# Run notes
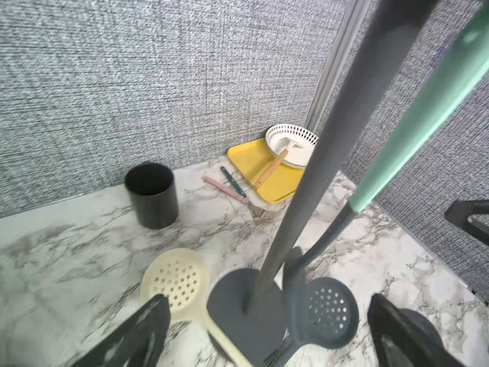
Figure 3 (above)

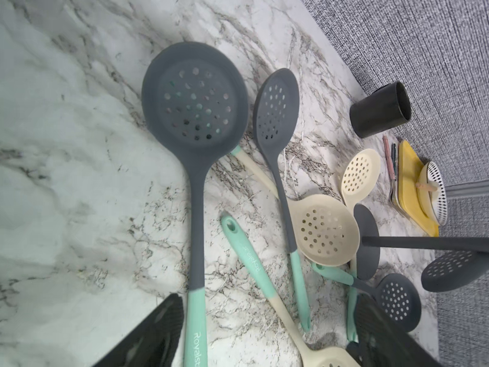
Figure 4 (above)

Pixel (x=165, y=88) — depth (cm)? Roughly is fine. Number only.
20
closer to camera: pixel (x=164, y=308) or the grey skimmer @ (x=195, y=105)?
pixel (x=164, y=308)
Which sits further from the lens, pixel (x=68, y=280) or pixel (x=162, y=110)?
pixel (x=162, y=110)
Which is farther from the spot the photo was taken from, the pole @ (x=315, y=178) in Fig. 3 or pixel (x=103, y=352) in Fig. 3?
pole @ (x=315, y=178) in Fig. 3
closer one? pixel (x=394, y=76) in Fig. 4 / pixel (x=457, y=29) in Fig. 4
pixel (x=457, y=29) in Fig. 4
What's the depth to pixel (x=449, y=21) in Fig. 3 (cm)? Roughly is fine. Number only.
39
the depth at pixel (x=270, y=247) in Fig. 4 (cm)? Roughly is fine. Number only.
27
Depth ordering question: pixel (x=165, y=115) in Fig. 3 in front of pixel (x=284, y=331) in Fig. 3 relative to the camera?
no
